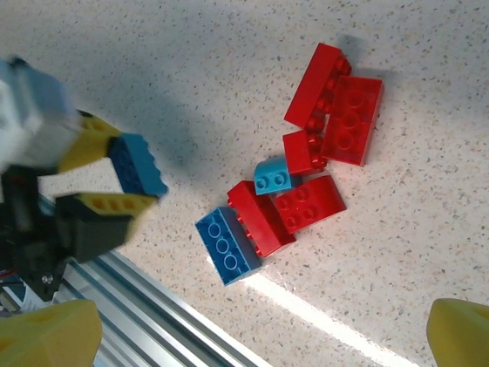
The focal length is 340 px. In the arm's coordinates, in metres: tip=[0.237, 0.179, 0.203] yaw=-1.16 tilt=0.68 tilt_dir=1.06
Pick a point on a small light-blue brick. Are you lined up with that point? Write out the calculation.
Small light-blue brick: at (274, 175)
Spot straight below the gripper: (371, 247)
Gap right in the picture: about -0.069 m
Gap up in the picture: about 0.057 m
Picture right, in the arm's axes = (cos(yaw), sin(yaw)) = (cos(-1.16), sin(-1.16)) = (0.399, -0.917)
Picture up, in the arm's axes = (-sin(yaw), cos(yaw)) = (0.917, 0.399)
Move = gap right * picture right + gap up * picture up = -0.069 * (0.399, -0.917) + 0.057 * (0.917, 0.399) = (0.025, 0.086) m
Goal = tip + move = (0.237, 0.179) + (0.025, 0.086) = (0.262, 0.265) m
Distance to move = sqrt(0.025^2 + 0.086^2) = 0.090 m
Lined up (within 0.02 m)? 0.090 >= 0.02, so no
